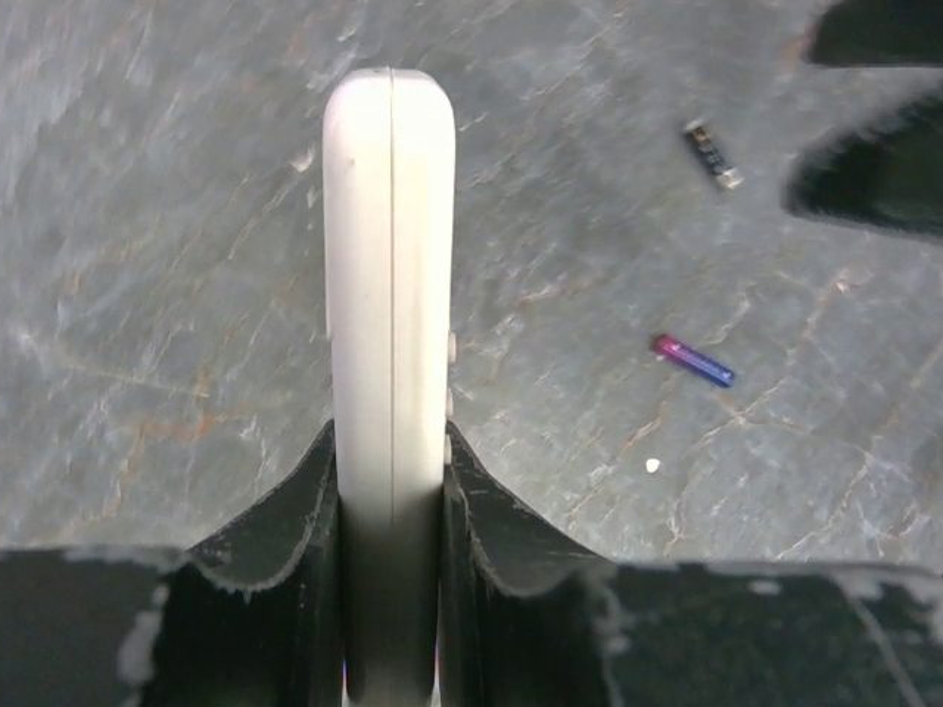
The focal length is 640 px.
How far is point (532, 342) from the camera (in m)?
0.31
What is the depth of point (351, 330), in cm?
8.4
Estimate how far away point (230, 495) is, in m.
0.27
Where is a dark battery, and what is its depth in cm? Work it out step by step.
Position in the image: (728, 177)
Opposite edges: (690, 122), (733, 187)
Apparent span = √((733 − 690)² + (187 − 122)²) = 78 px
Real span ≈ 4.3 cm
Distance = focal length × real span / apparent span = 640 × 4.3 / 78 = 35.3 cm
